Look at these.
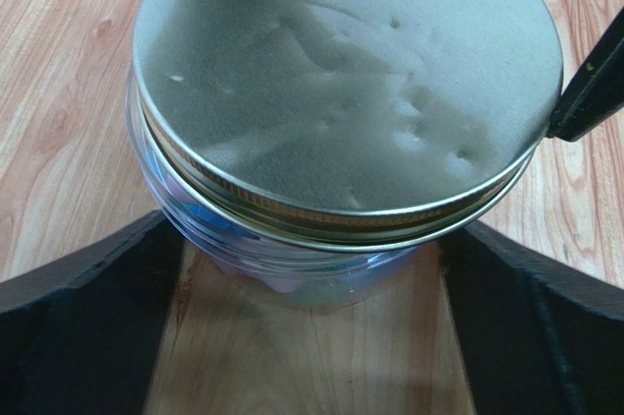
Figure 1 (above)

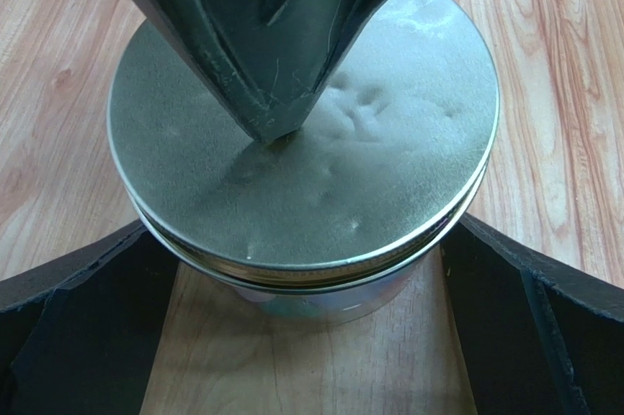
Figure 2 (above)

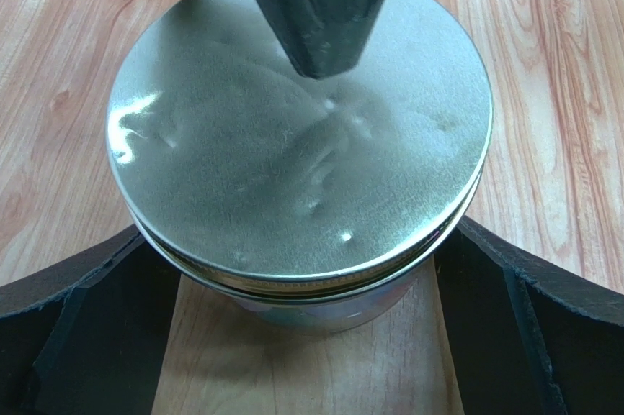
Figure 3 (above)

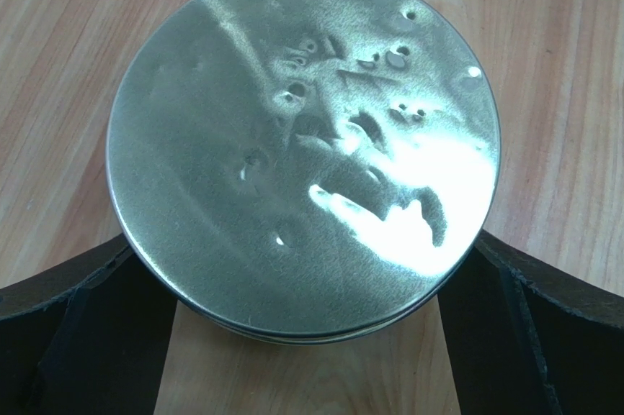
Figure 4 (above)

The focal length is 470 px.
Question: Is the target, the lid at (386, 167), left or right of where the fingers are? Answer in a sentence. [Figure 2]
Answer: For alignment with the lid at (386, 167), the direction of travel is right.

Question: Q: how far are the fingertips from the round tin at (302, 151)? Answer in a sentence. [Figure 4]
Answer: The separation between the fingertips and the round tin at (302, 151) measures 0.061 m.

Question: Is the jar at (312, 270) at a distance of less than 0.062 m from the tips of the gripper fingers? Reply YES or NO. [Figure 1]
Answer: YES

